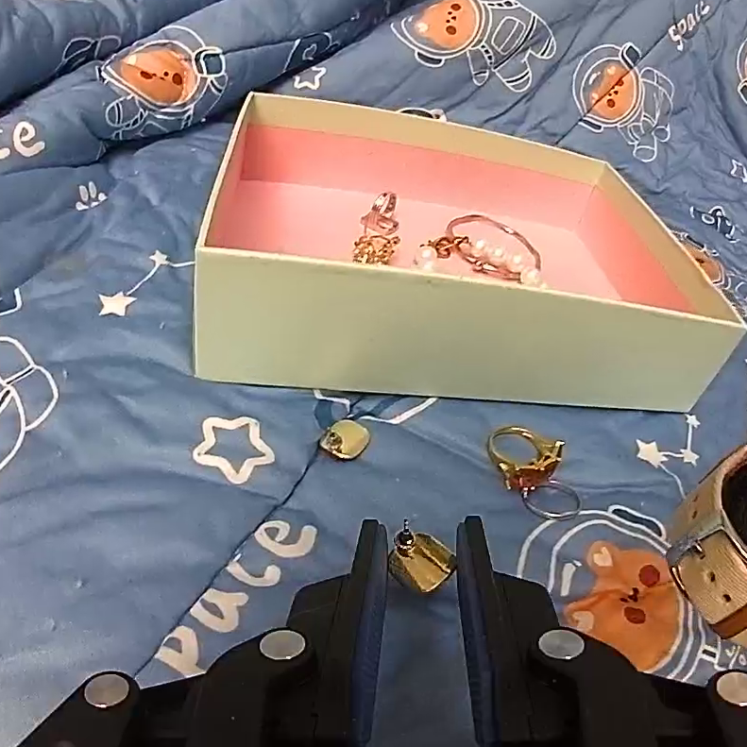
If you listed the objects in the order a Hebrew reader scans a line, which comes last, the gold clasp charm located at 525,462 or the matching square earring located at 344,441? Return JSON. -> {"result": "the matching square earring"}
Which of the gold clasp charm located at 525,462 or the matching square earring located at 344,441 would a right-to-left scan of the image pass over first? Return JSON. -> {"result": "the gold clasp charm"}
